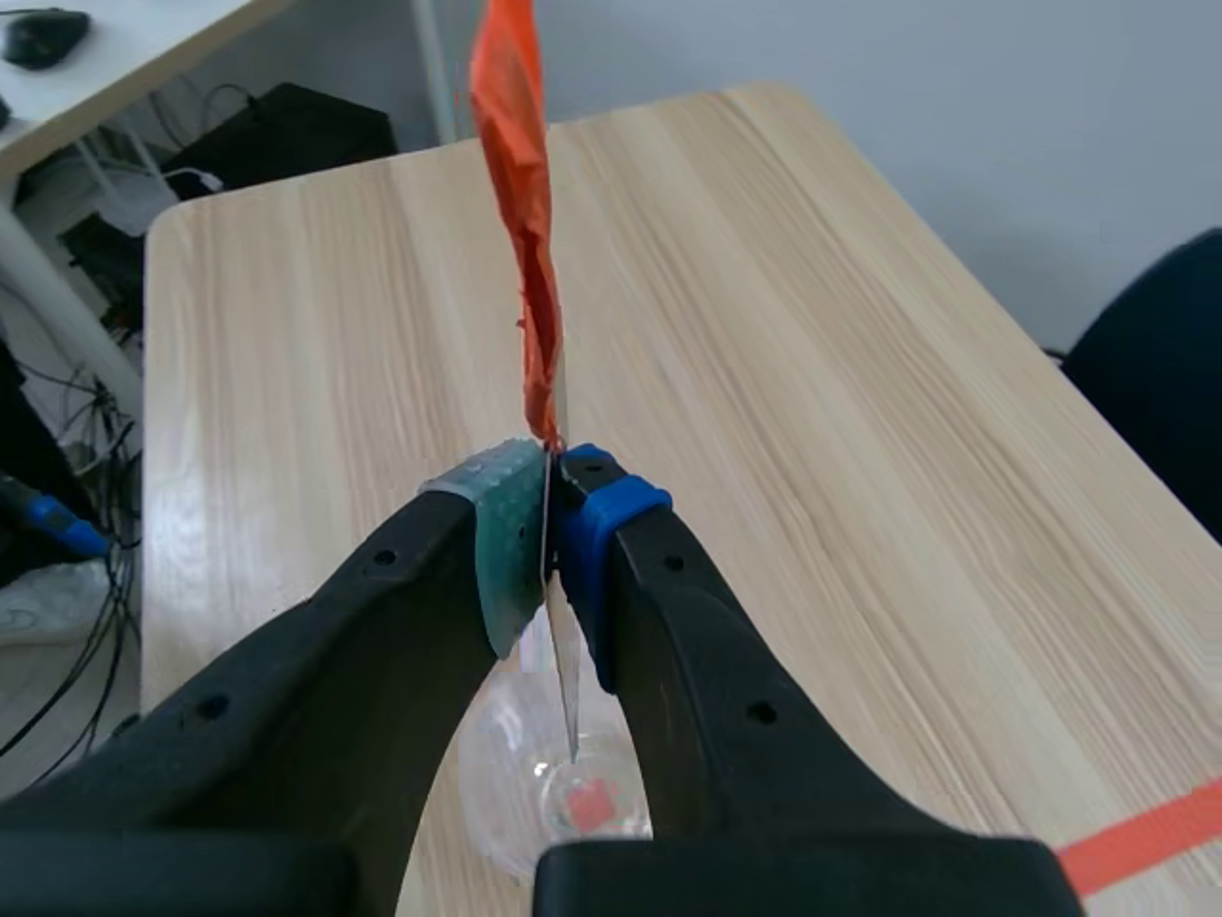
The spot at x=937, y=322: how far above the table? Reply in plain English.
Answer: Measured up from the table, the spot at x=937, y=322 is at 0.0 centimeters.
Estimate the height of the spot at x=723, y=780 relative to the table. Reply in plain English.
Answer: Relative to the table, the height of the spot at x=723, y=780 is 33.1 centimeters.
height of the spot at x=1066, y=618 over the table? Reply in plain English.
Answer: Measured up from the table, the spot at x=1066, y=618 is at 0.0 centimeters.
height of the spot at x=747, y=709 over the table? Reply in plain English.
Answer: Measured up from the table, the spot at x=747, y=709 is at 32.6 centimeters.
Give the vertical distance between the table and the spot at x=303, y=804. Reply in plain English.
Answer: Measured up from the table, the spot at x=303, y=804 is at 32.2 centimeters.
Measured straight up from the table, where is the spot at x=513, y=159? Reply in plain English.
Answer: The spot at x=513, y=159 is 33.5 centimeters above the table.
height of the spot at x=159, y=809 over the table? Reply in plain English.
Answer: The spot at x=159, y=809 is 33.7 centimeters above the table.
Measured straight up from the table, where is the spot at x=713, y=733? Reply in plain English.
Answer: The spot at x=713, y=733 is 32.8 centimeters above the table.
